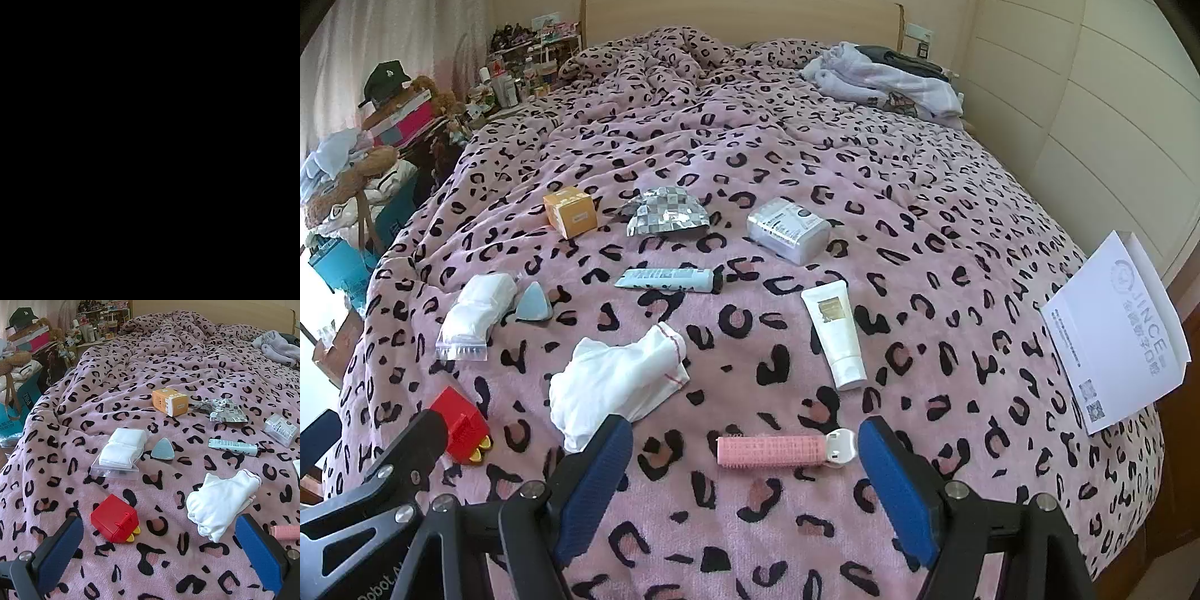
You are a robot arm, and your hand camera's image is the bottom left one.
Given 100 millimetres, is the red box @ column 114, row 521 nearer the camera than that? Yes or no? no
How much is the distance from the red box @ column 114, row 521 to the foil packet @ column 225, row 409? 328 millimetres
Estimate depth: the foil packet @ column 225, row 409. 385 millimetres
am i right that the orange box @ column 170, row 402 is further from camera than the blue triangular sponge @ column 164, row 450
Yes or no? yes
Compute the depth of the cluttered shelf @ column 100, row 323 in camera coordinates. 1391 millimetres
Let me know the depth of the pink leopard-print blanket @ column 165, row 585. 196 millimetres
